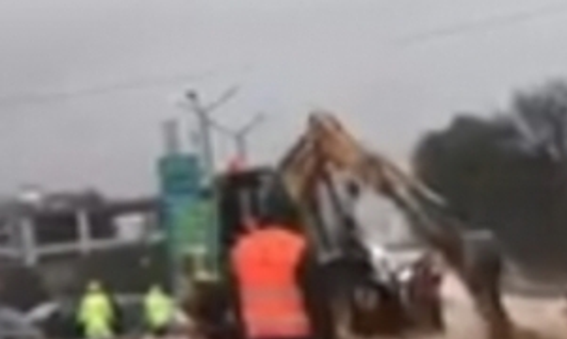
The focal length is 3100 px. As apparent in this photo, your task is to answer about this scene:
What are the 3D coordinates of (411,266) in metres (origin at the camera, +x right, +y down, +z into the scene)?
(1.83, 1.38, 44.17)

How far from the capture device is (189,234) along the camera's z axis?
2460 inches

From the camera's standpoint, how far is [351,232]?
43418mm

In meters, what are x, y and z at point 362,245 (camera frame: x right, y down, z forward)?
(1.12, 1.08, 43.75)

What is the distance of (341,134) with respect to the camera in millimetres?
41385

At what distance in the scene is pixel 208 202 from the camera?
57.0 meters

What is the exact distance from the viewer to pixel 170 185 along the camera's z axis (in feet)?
242

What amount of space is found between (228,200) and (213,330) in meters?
4.71

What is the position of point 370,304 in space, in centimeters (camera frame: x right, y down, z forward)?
(123, 191, 4377)

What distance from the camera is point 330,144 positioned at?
41.3 meters

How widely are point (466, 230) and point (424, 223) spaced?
806 millimetres

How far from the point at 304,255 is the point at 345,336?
86.6 ft

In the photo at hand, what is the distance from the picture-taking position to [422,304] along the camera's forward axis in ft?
144

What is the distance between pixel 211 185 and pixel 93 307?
3.21m

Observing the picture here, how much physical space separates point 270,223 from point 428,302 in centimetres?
2702

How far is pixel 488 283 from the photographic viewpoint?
39.0m

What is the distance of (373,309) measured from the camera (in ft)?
144
